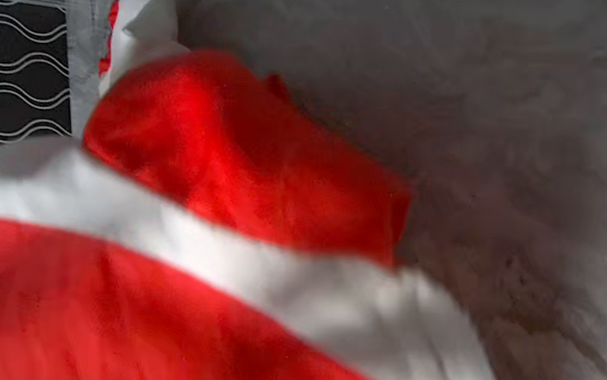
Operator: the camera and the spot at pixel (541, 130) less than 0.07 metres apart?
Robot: no
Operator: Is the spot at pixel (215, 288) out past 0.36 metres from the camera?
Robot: no
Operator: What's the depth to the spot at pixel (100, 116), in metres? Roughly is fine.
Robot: approximately 0.17 metres
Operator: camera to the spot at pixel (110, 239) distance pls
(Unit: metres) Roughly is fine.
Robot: approximately 0.15 metres
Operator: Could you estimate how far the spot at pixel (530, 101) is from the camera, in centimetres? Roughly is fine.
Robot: approximately 15 centimetres
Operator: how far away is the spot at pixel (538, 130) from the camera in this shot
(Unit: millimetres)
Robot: approximately 144 millimetres
